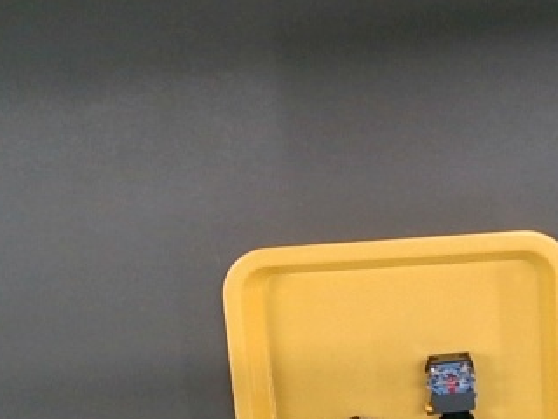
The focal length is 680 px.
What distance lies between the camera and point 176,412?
1.894ft

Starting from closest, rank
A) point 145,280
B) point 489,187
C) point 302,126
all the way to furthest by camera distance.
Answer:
point 489,187 < point 302,126 < point 145,280

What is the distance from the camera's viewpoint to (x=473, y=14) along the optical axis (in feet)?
1.657

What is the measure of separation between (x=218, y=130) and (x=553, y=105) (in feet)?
0.850

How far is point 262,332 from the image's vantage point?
0.546 metres

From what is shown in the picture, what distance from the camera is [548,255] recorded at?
46.6cm

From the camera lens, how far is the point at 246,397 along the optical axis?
1.729 feet

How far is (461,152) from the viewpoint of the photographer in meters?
0.509

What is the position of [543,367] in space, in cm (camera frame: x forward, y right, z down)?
(49.5, 20.4, 12.1)

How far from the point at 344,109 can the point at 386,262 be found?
0.123 metres

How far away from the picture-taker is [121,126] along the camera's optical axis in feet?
1.902

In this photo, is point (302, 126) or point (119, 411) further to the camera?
point (119, 411)

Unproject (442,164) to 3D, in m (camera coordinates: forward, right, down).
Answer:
(0.513, 0.125, -0.034)

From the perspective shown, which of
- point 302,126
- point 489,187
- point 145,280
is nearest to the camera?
point 489,187

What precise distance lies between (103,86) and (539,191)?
35.9 cm

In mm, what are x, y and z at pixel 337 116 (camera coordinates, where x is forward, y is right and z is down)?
(533, 46, -72)

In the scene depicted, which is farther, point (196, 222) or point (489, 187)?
point (196, 222)

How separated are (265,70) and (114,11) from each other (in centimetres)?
13.6

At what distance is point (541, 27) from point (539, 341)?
23.4 cm

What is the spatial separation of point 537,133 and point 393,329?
18.5 centimetres

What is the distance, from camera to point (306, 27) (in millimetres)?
537

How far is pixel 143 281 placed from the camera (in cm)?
58.0

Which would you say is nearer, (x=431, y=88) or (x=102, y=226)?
(x=431, y=88)
